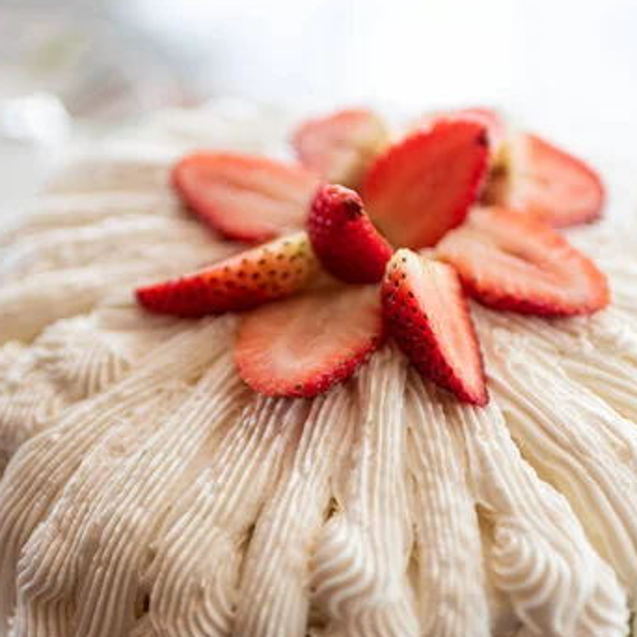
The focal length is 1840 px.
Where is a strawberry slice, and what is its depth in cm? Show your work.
Pixel: (237, 280)
Edges: (140, 304), (315, 259)
Span in the image = √((315 − 140)² + (304 − 259)²) = 181 px
Physical span ≈ 3.8 cm
Depth = focal length × physical span / span in the image = 1840 × 3.8 / 181 = 38.6 cm
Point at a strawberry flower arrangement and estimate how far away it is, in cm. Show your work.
Pixel: (386, 246)
Edges: (136, 291), (598, 213)
Span in the image = √((598 − 136)² + (291 − 213)²) = 469 px
Physical span ≈ 10.0 cm
Depth = focal length × physical span / span in the image = 1840 × 10.0 / 469 = 39.2 cm
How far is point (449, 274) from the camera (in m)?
0.381
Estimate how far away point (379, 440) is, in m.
0.360
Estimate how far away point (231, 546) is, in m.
0.353
